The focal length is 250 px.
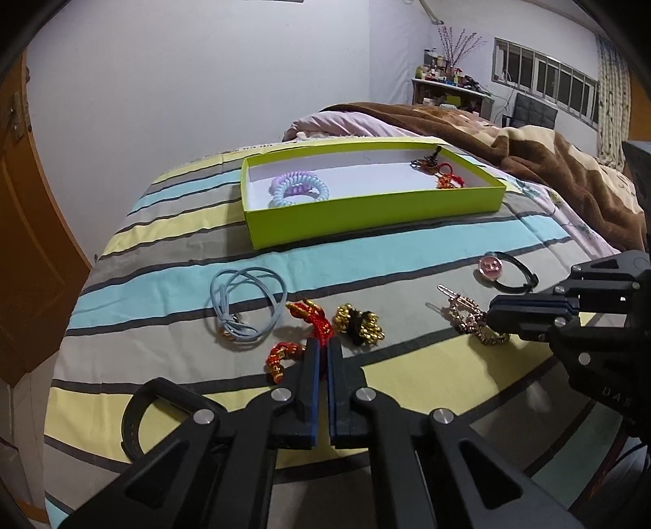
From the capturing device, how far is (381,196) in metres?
0.182

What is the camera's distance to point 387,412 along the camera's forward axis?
69 mm

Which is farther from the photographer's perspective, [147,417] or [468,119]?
[468,119]

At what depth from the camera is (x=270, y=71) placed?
95.8cm

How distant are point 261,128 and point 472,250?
1.327 meters

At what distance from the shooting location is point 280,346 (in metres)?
0.129

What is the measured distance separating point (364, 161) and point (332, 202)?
174 millimetres

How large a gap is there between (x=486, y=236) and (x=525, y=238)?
5.9 centimetres

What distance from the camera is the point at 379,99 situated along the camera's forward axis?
62.43 inches

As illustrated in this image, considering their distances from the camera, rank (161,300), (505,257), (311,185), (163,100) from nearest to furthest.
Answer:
1. (161,300)
2. (505,257)
3. (311,185)
4. (163,100)

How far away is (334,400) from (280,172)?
10.98 inches

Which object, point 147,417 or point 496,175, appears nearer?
point 147,417

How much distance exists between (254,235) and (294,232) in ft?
0.101

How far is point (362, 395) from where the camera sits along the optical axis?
7.7cm

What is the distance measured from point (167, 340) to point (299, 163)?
25.0cm

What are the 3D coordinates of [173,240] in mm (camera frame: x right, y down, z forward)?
(-141, -38, 207)

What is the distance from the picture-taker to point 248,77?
0.910 m

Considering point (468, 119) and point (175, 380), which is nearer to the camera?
point (175, 380)

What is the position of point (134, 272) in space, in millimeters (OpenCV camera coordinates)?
(-167, -6, 178)

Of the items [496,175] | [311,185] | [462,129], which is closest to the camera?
[311,185]

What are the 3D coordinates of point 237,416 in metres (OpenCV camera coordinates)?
(-0.028, 0.045, 0.070)

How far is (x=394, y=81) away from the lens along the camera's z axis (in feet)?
5.122

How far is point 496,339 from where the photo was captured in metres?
0.125
